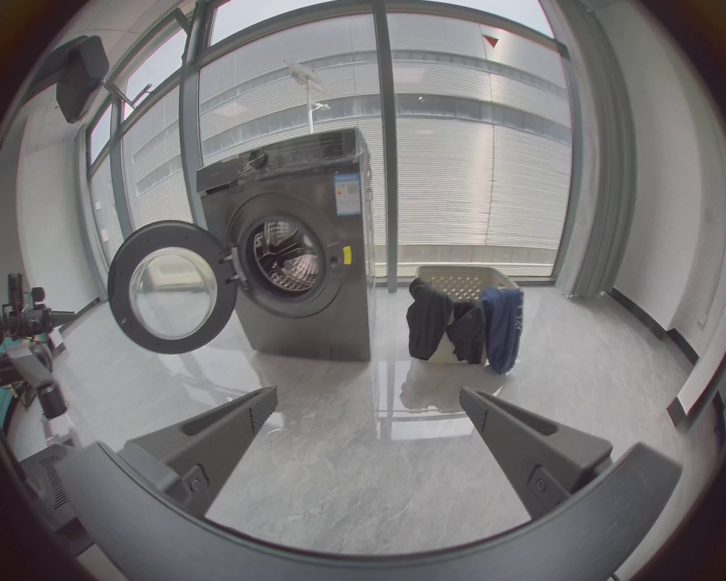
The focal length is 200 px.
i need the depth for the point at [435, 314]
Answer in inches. about 24.3 in
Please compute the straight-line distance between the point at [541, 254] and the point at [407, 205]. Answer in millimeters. about 1223 mm
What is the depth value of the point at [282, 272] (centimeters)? about 73.8 cm
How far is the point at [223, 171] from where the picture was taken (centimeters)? about 48.8 cm
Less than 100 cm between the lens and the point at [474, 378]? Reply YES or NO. YES
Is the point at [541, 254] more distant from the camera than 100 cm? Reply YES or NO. YES
